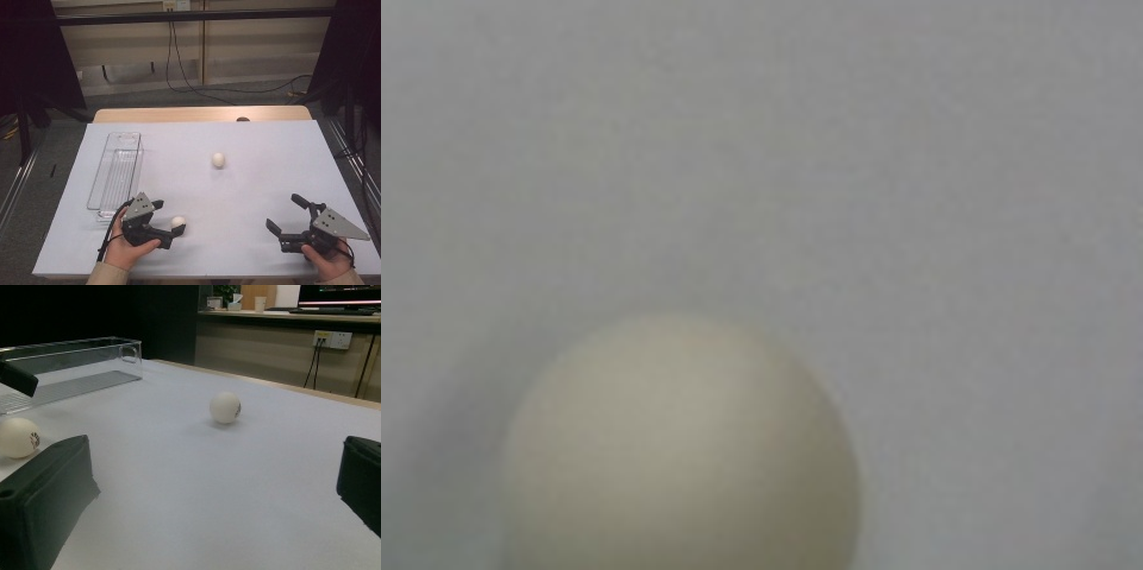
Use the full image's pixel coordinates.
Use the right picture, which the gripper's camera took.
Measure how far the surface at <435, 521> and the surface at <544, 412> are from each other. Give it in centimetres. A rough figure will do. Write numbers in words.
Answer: Three centimetres
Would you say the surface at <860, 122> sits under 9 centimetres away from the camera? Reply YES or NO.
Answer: NO
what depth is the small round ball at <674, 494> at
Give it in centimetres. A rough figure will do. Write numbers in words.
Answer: Eleven centimetres
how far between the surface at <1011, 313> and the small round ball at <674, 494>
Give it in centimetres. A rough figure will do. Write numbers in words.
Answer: Nine centimetres
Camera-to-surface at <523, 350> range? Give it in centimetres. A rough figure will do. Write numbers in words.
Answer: Sixteen centimetres
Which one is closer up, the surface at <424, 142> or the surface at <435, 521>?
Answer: The surface at <435, 521>
